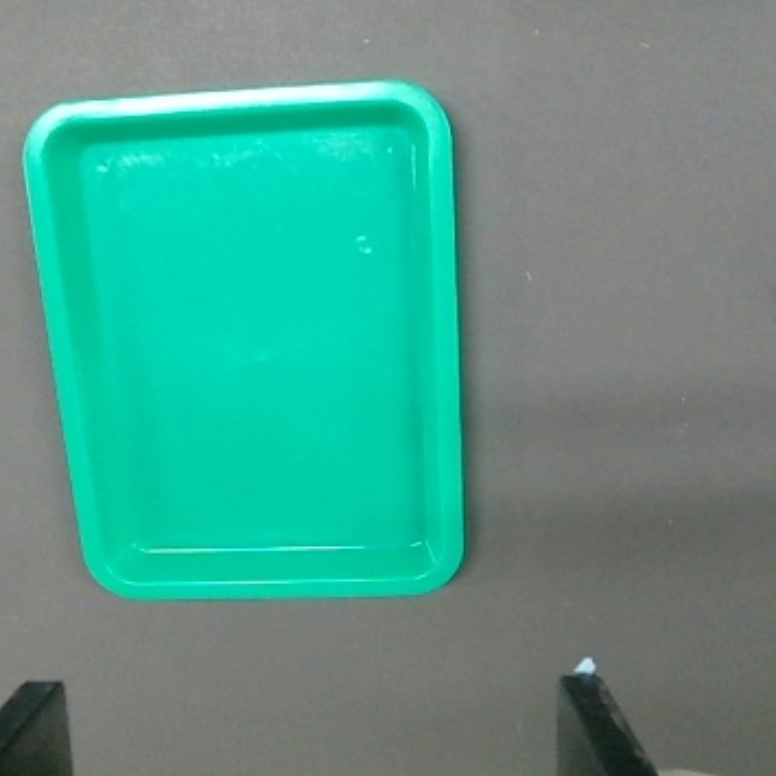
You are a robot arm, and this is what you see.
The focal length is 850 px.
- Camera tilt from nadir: 13°
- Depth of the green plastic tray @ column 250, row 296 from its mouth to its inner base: 2.7 cm
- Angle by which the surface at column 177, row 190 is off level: 0°
